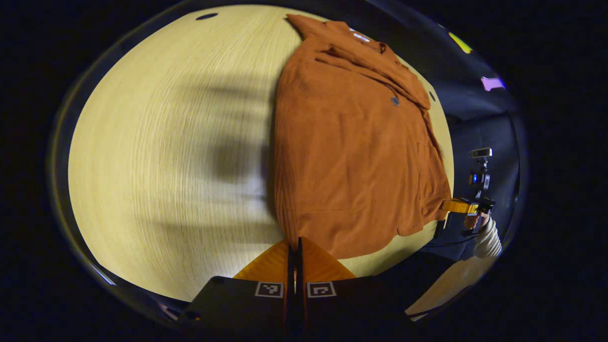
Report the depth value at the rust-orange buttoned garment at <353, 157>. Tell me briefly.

About 0.225 meters from the camera.

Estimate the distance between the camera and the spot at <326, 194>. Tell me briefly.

Depth: 0.204 meters.

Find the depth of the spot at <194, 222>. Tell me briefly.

0.142 meters from the camera.

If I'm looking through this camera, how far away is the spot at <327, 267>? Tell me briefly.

Somewhere near 0.086 meters.

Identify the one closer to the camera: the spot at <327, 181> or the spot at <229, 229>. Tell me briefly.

The spot at <229, 229> is the nearer one.

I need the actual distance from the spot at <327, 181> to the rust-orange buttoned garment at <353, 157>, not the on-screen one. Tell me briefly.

Somewhere around 0.060 meters.

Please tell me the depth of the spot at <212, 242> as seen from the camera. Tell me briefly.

0.148 meters, roughly.

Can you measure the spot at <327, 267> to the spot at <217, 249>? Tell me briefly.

Somewhere around 0.141 meters.

